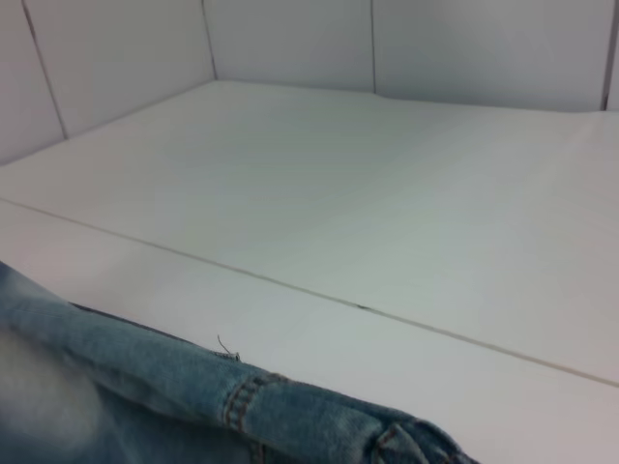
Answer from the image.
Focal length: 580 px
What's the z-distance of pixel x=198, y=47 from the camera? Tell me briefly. Roughly 122.5 cm.
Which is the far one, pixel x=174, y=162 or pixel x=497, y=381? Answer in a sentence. It would be pixel x=174, y=162.
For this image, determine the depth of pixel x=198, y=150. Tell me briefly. 93.4 cm from the camera.
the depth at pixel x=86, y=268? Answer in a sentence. I'd say 63.6 cm.
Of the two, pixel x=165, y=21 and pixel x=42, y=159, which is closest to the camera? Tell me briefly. Going with pixel x=42, y=159.
